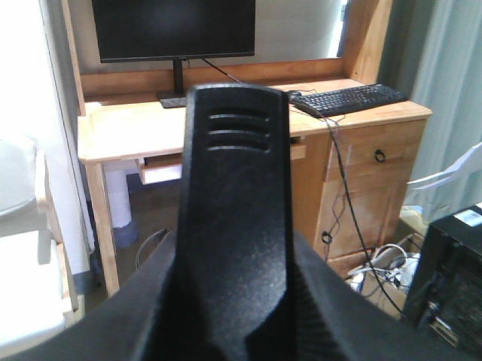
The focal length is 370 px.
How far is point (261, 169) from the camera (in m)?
0.11
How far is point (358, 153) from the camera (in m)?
1.28
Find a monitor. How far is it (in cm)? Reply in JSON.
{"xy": [138, 30], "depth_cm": 116.8}
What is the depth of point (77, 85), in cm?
112.1
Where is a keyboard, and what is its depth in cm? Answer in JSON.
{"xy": [365, 97], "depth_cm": 135.3}
